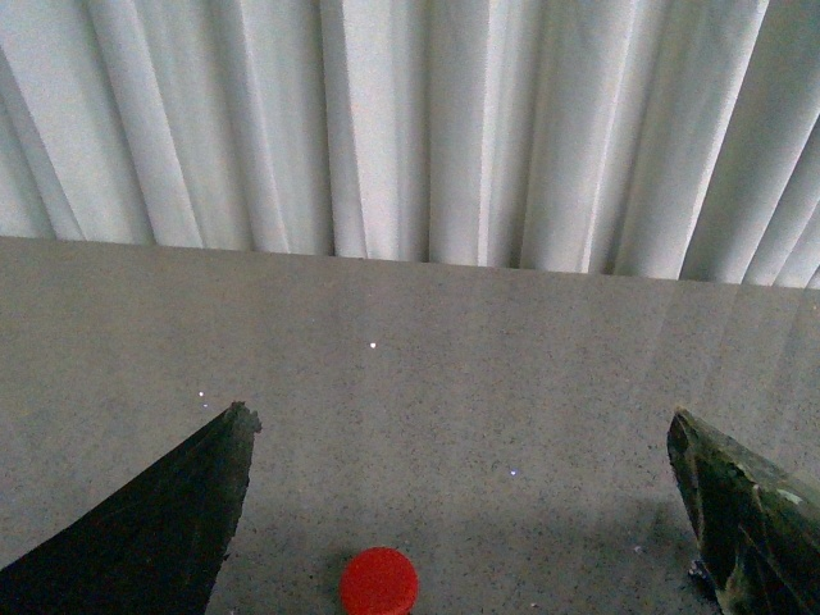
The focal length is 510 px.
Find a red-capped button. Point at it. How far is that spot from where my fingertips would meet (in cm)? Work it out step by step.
Where the fingertips would meet: pixel (454, 422), depth ≈ 10.2 cm
Red-capped button: pixel (379, 579), depth ≈ 24.2 cm
Ahead = object depth - fingertip depth = 24.2 - 10.2 = 14.0 cm
Right of the fingertips ≈ -2.3 cm
Down from the fingertips ≈ 10.5 cm
Straight-line distance = √(ahead² + right² + down²) = √(14.0² + (-2.3)² + 10.5²) = 17.7 cm
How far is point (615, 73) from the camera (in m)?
0.543
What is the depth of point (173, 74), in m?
0.604
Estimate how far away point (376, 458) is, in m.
0.407
